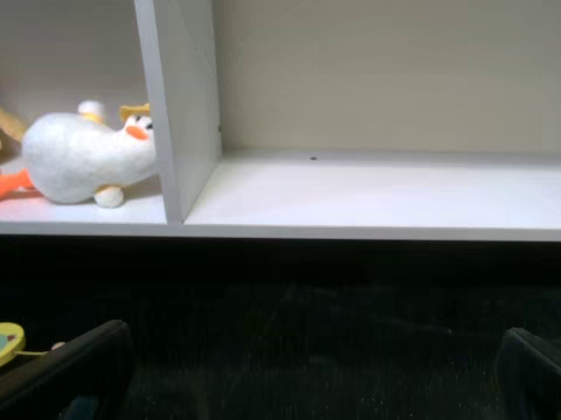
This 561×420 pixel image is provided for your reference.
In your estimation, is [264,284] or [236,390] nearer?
[236,390]

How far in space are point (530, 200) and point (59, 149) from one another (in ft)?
1.417

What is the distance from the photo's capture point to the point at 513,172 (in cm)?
41.6

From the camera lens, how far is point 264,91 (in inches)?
18.06

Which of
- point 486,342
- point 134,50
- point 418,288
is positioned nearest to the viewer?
point 486,342

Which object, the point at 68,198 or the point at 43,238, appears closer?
the point at 68,198

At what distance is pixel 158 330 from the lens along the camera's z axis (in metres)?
0.347

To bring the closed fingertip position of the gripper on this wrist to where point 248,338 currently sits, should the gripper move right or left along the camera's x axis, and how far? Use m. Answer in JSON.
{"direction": "left", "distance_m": 0.036}

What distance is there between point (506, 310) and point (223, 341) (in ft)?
0.875

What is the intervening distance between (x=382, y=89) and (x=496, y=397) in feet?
1.105

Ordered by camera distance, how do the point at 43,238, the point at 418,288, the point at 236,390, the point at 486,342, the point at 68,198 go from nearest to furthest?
the point at 236,390, the point at 486,342, the point at 68,198, the point at 418,288, the point at 43,238

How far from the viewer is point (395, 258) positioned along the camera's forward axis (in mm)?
434

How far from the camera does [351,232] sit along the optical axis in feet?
1.030

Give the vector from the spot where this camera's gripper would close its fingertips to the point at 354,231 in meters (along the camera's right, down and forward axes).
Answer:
(0.052, -0.013, 0.215)

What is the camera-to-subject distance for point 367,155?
18.34 inches

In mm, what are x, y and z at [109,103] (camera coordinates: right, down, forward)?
(-197, -124, 465)

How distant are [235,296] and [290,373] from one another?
0.111 meters

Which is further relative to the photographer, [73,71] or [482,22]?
[73,71]

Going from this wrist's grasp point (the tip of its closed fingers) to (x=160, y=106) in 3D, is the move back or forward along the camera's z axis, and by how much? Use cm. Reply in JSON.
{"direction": "forward", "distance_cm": 18.9}

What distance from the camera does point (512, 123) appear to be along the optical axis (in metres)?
0.449

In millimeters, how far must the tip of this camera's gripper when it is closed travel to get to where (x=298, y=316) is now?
265

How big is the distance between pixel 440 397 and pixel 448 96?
1.102 feet

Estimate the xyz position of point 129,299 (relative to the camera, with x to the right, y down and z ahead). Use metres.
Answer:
(-0.147, 0.088, 0.389)

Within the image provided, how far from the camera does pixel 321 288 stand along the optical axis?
1.282 ft

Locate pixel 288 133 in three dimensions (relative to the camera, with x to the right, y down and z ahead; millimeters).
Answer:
(11, -95, 479)

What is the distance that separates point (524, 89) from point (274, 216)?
0.347 m

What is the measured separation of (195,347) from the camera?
0.327m
